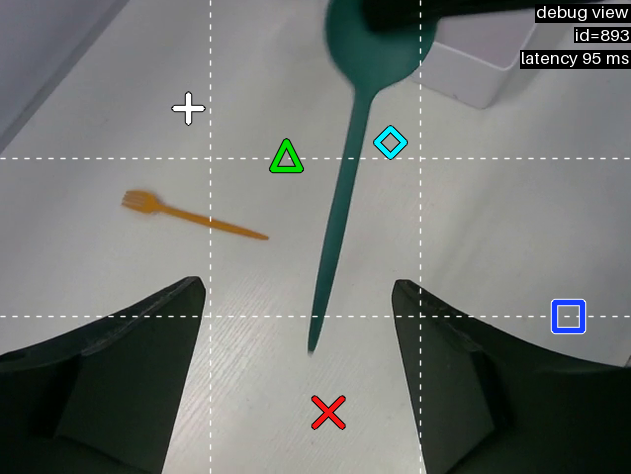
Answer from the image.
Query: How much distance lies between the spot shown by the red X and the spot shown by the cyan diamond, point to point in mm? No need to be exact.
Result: 285 millimetres
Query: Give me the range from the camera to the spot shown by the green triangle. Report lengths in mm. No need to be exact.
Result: 430 millimetres
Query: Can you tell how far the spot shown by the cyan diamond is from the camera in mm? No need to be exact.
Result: 421 millimetres
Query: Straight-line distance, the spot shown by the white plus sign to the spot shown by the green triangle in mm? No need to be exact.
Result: 136 millimetres
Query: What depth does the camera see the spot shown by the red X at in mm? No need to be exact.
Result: 365 millimetres
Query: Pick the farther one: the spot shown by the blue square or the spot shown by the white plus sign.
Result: the spot shown by the white plus sign
